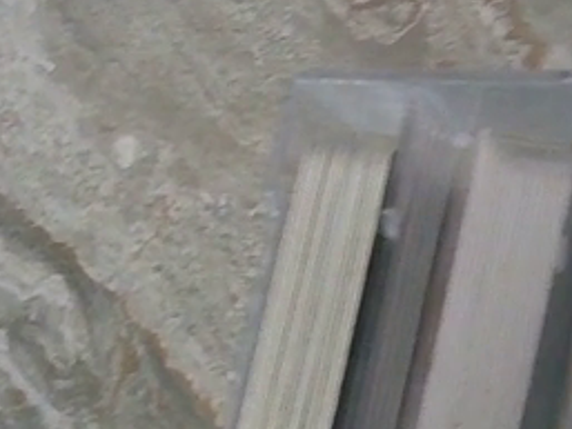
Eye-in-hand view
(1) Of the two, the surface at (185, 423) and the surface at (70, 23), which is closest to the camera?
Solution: The surface at (185, 423).
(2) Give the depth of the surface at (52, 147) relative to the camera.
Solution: 0.291 metres.
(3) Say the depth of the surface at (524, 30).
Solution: 0.188 metres.
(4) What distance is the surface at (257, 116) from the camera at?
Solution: 0.236 metres.
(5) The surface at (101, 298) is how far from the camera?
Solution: 0.263 metres.
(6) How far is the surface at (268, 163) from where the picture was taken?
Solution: 0.230 metres.
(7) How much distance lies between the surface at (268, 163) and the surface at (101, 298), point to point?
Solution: 0.070 metres.
